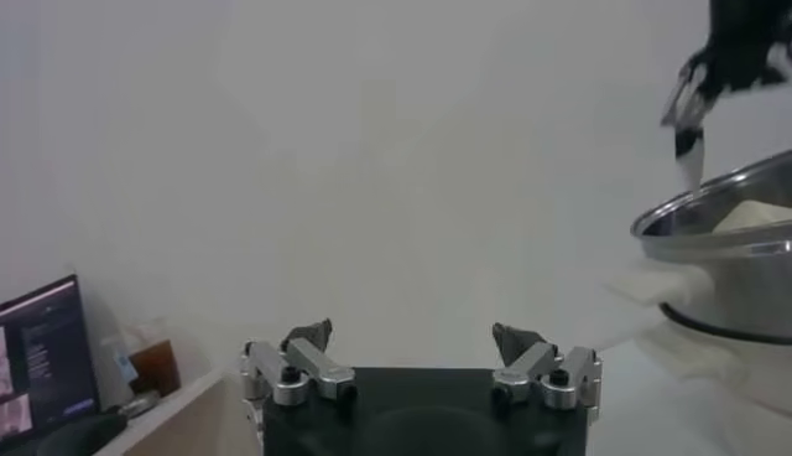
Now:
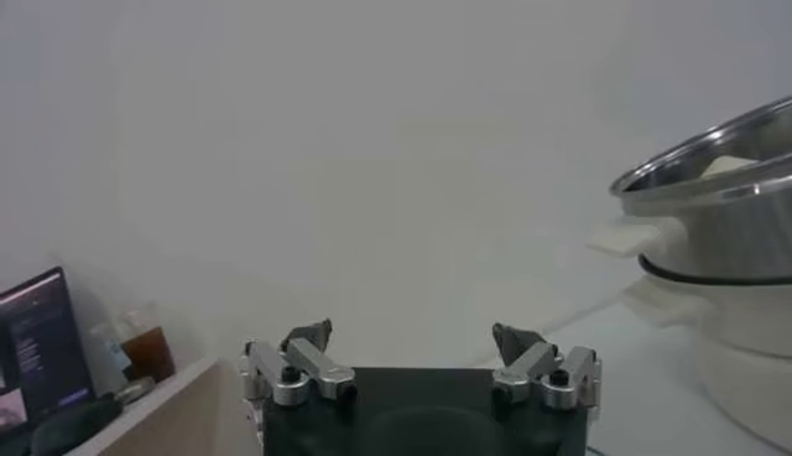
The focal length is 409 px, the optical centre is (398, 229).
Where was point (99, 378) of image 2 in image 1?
[105, 389]
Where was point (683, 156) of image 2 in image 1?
[706, 197]
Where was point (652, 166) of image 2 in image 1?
[673, 206]
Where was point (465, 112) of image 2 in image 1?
[483, 139]
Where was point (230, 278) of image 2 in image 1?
[241, 294]
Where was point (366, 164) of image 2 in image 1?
[382, 187]
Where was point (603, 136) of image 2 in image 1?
[621, 170]
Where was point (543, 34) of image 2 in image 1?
[564, 65]
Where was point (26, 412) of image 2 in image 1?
[32, 419]
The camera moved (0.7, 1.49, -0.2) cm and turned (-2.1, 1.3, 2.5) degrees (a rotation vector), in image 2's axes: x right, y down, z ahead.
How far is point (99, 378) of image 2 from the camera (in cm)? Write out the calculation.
In image 1: (105, 389)
Lens distortion: small
Without the rotation = (105, 389) rotated by (2.1, -1.3, -2.5) degrees = (102, 387)
Shift in y = 387 − 378 = 9 px, too small to triangulate
Estimated depth ≈ 68.1 cm
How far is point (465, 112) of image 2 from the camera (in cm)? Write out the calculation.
In image 1: (483, 139)
Lens distortion: small
Without the rotation = (483, 139) rotated by (2.1, -1.3, -2.5) degrees = (470, 120)
Shift in y = 120 − 112 = 8 px, too small to triangulate
Estimated depth ≈ 64.7 cm
